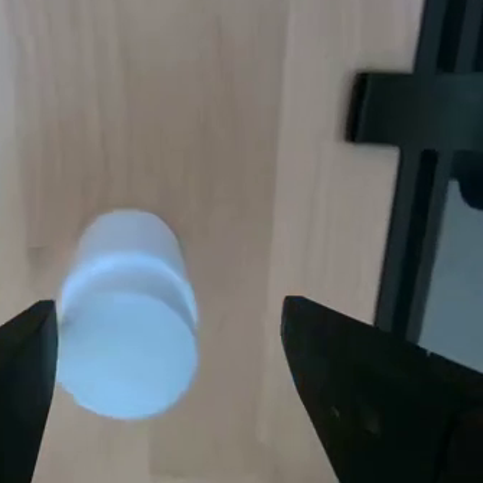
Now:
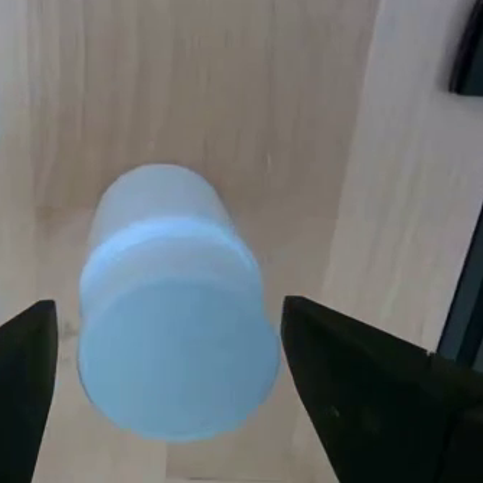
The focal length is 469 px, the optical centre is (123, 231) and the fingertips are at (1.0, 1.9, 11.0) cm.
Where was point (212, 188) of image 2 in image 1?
[167, 225]
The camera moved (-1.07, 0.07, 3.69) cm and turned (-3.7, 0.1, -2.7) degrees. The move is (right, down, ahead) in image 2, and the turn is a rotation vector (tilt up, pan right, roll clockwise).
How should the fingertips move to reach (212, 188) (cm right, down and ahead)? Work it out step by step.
Match in image 1: (167, 225)
Lens distortion: small
Without the rotation = (167, 225) rotated by (3.7, -0.1, 2.7) degrees = (167, 197)
Parallax in x = 167 − 212 = -45 px
Pixels from centre = 167 − 123 = 44 px
Depth = (focal length × move right − pixels from centre × move ahead) / parallax = (469 × (-1.07) − 44 × 3.69) / (-45) = (-501.83 − 162.36) / (-45) = -664.19 / (-45) = 14.8 cm
Right of the camera = (x − centre x) × depth / focal length = (212 − 123) × 14.8 / 469 = 2.8 cm
Down from the camera = (y − centre y) × depth / focal length = (188 − 231) × 14.8 / 469 = -1.4 cm
Offset = (right, down, depth) − fingertips = (2.8, -1.4, 14.8) − (1.0, 1.9, 11.0) = (1.8, -3.3, 3.8) cm
Is that point where the fingertips would close? no
